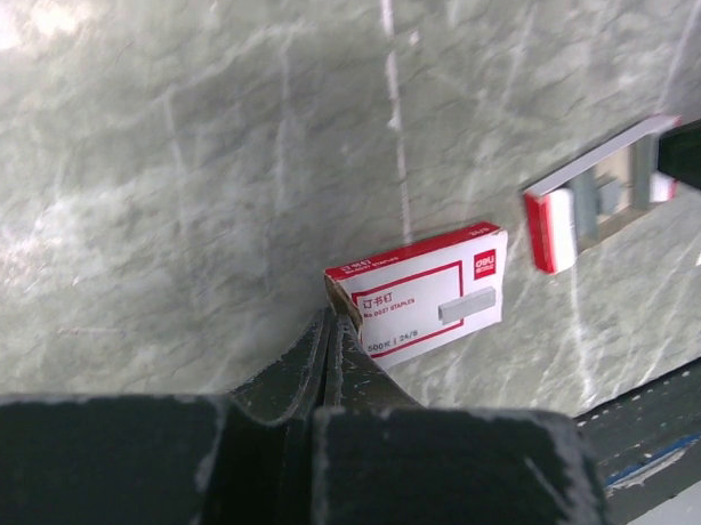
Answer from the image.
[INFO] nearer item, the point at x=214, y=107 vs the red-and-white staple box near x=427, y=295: point at x=214, y=107
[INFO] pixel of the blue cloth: not visible
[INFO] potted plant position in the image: no potted plant in view
